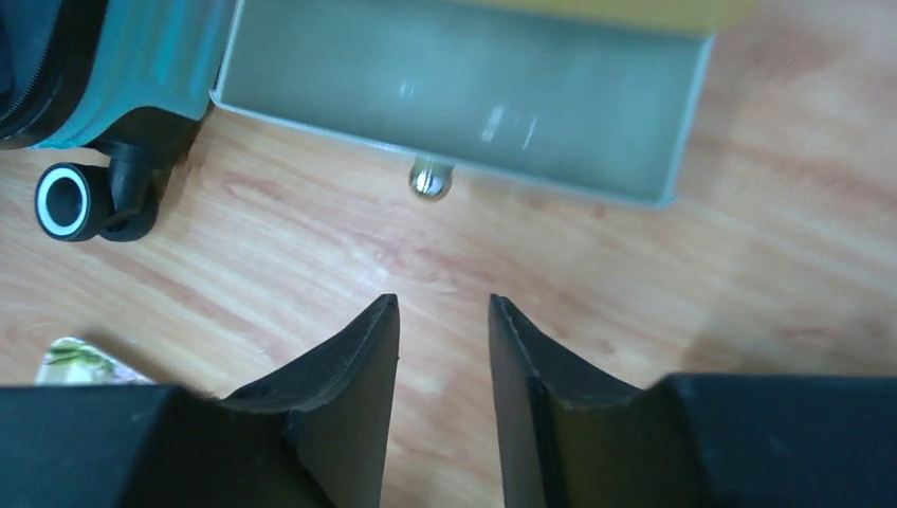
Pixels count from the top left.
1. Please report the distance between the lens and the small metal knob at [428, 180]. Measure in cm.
That's 23.2 cm.
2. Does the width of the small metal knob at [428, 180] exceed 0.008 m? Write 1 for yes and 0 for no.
1
